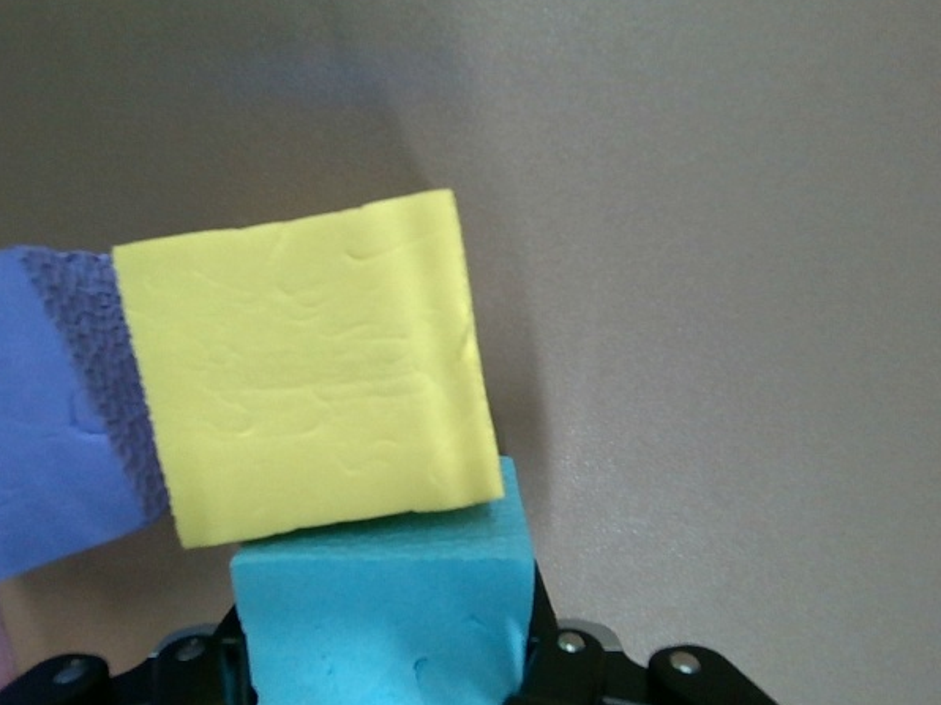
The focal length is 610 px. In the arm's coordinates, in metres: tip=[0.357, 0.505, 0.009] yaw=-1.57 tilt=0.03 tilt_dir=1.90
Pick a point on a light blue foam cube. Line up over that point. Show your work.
Light blue foam cube: at (379, 628)
Where the gripper would land: (399, 582)
Error right in the picture ≈ 0.001 m
Error up in the picture ≈ 0.015 m (measured in the arm's xy plane; from this camera angle, the point appears below the landing spot)
Picture right, in the arm's axes = (cos(yaw), sin(yaw)) = (cos(-1.57), sin(-1.57)) = (0.001, -1.000)
Picture up, in the arm's axes = (-sin(yaw), cos(yaw)) = (1.000, 0.001)
Move = error right × picture right + error up × picture up = 0.001 × (0.001, -1.000) + 0.015 × (1.000, 0.001) = (0.015, -0.001) m
New position = tip + move = (0.357, 0.505) + (0.015, -0.001) = (0.372, 0.504) m
Distance to move = √(0.015² + (-0.001)²) = 0.015 m
Already lined up (within 0.02 m)? 0.015 < 0.02, so yes
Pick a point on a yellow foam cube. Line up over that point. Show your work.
Yellow foam cube: at (310, 368)
Where the gripper would land: (399, 582)
Error right in the picture ≈ -0.011 m
Error up in the picture ≈ 0.064 m
Picture right, in the arm's axes = (cos(yaw), sin(yaw)) = (cos(-1.57), sin(-1.57)) = (0.001, -1.000)
Picture up, in the arm's axes = (-sin(yaw), cos(yaw)) = (1.000, 0.001)
Move = error right × picture right + error up × picture up = -0.011 × (0.001, -1.000) + 0.064 × (1.000, 0.001) = (0.064, 0.011) m
New position = tip + move = (0.357, 0.505) + (0.064, 0.011) = (0.421, 0.516) m
Distance to move = √(0.064² + 0.011²) = 0.065 m
Already lined up (within 0.02 m)? 0.065 ≥ 0.02, so no
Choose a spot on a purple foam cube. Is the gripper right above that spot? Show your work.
Purple foam cube: at (8, 455)
Where the gripper would land: (399, 582)
Error right in the picture ≈ -0.070 m
Error up in the picture ≈ 0.048 m
Picture right, in the arm's axes = (cos(yaw), sin(yaw)) = (cos(-1.57), sin(-1.57)) = (0.001, -1.000)
Picture up, in the arm's axes = (-sin(yaw), cos(yaw)) = (1.000, 0.001)
Move = error right × picture right + error up × picture up = -0.070 × (0.001, -1.000) + 0.048 × (1.000, 0.001) = (0.048, 0.070) m
New position = tip + move = (0.357, 0.505) + (0.048, 0.070) = (0.405, 0.575) m
Distance to move = √(0.048² + 0.070²) = 0.085 m
Lined up (within 0.02 m)? 0.085 ≥ 0.02, so no
